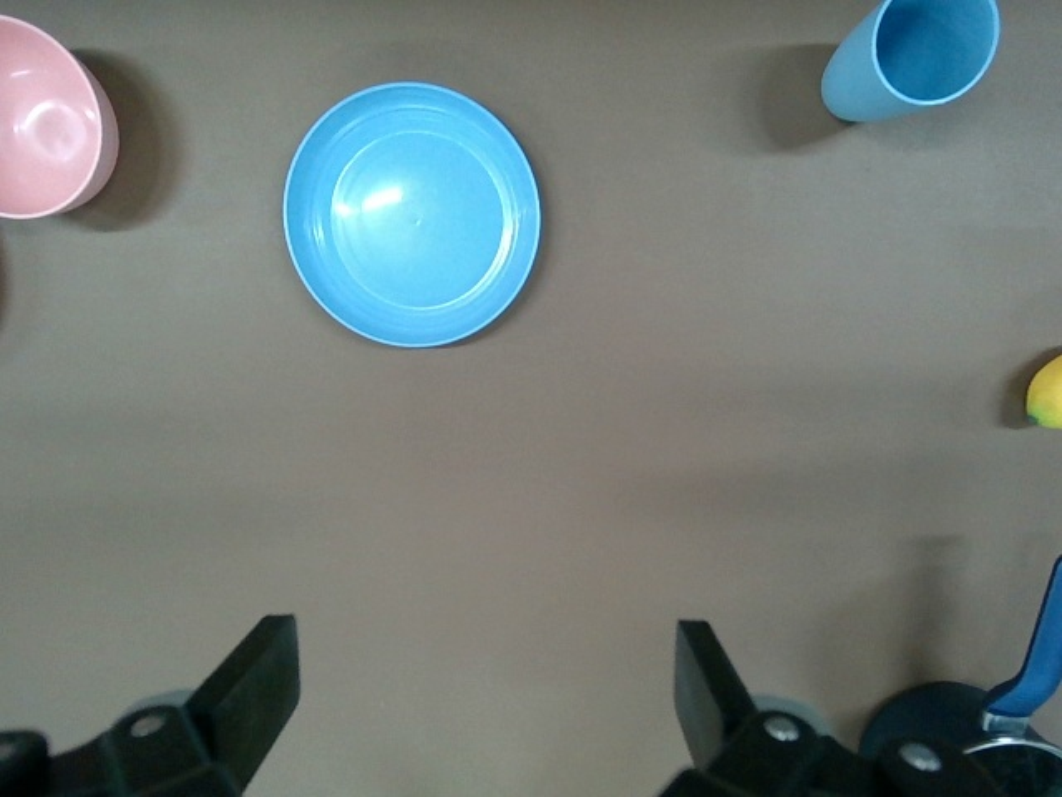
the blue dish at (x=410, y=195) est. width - 7.8 in
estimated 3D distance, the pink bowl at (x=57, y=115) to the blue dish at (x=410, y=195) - 10.9 in
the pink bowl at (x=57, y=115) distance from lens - 19.3 in
